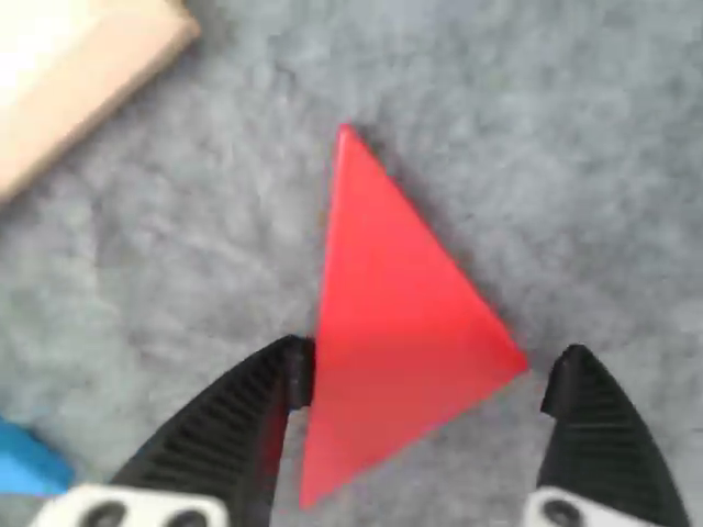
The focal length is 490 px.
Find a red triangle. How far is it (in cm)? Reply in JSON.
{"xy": [413, 348], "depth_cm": 10.9}
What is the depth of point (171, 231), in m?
0.098
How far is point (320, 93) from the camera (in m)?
0.090
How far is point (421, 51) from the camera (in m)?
0.088
